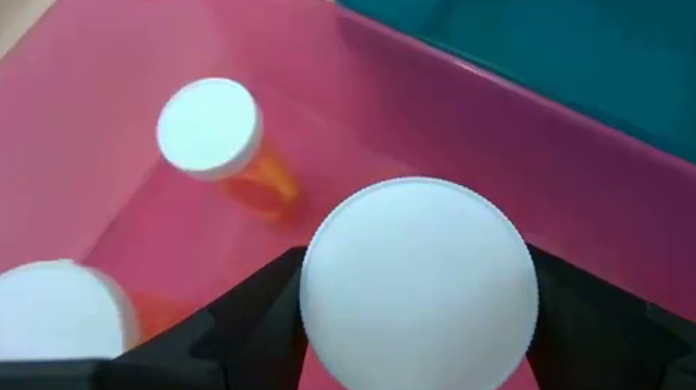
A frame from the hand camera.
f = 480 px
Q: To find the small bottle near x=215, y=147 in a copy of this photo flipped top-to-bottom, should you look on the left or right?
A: left
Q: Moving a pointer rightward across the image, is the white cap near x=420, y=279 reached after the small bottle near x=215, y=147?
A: yes
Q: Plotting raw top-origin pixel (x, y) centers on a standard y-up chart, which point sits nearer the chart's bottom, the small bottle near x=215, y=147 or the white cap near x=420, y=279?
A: the small bottle
